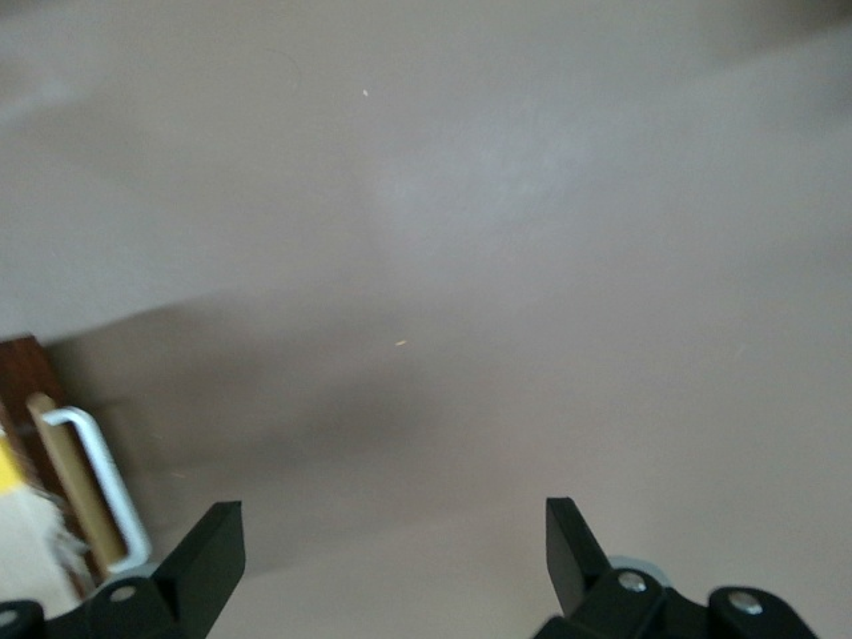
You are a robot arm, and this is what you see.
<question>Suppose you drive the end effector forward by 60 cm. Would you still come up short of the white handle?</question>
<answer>No</answer>
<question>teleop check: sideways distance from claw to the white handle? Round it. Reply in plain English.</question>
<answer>30 cm left, more or less.</answer>
